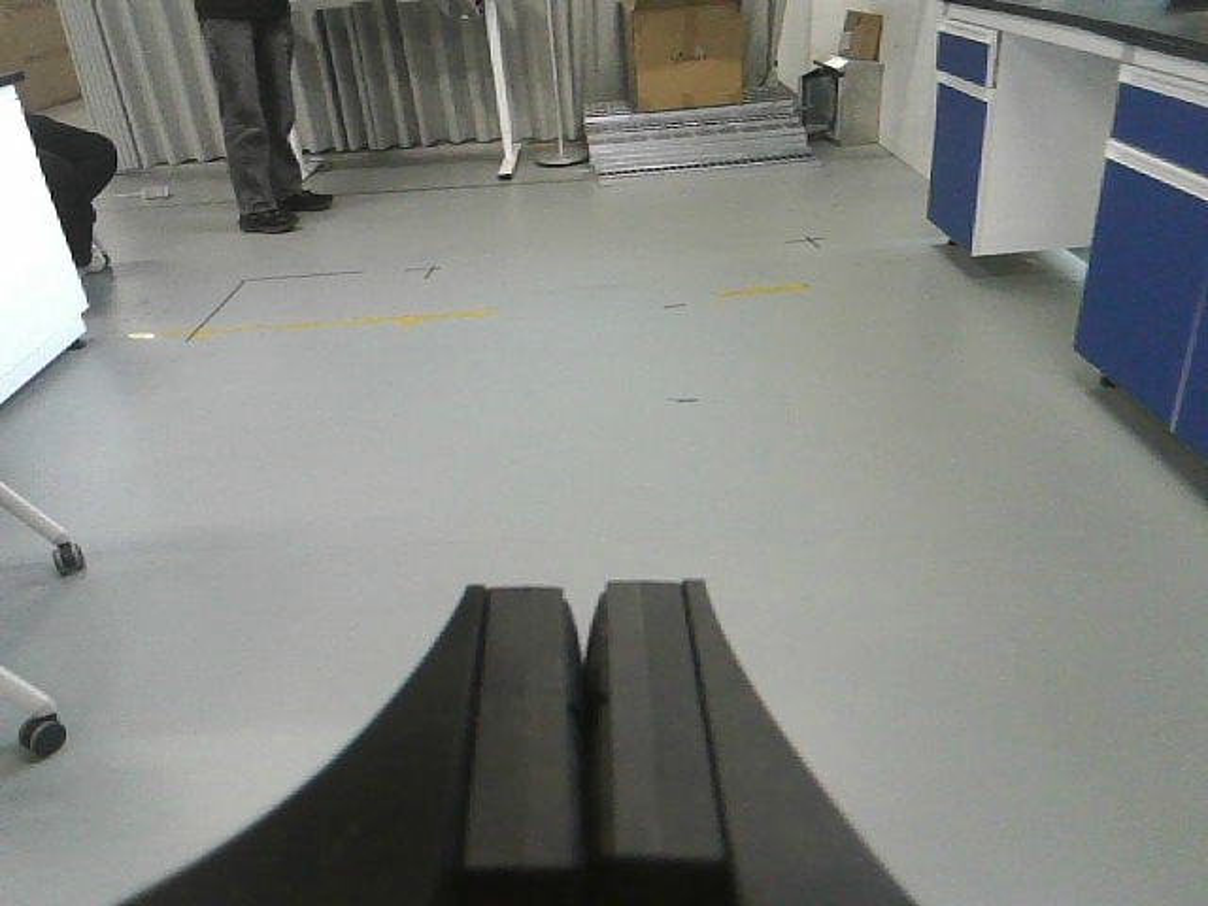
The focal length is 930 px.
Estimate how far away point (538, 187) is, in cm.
402.2
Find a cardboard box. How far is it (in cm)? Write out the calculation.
Position in the image: (686, 48)
Edge pixels: (627, 55), (742, 55)
Apparent size = 742 − 627 = 115 px
Physical size ≈ 51.4 cm
Depth = focal length × physical size ÷ apparent size = 930 × 51.4 ÷ 115 = 415.7 cm
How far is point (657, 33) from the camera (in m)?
4.10
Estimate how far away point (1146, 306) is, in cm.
176.3
